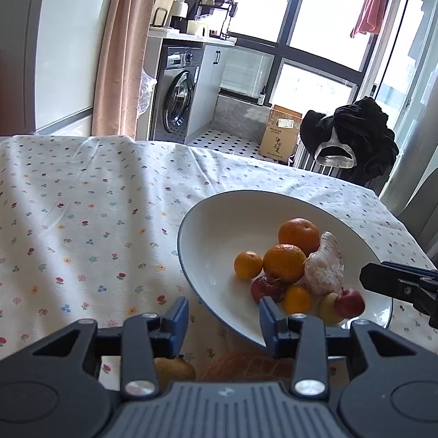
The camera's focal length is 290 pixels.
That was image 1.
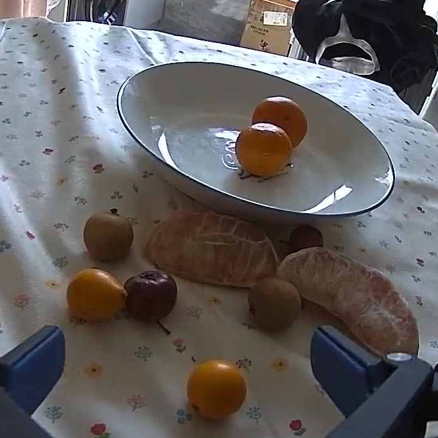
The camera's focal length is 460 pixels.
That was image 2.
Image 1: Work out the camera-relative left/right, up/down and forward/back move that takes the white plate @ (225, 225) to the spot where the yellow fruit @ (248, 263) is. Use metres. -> right by 0.021, down by 0.035 and back by 0.040
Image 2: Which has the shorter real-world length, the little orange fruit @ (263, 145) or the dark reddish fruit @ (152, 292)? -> dark reddish fruit
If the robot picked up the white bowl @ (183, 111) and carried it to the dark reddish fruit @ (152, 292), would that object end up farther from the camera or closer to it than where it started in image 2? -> closer
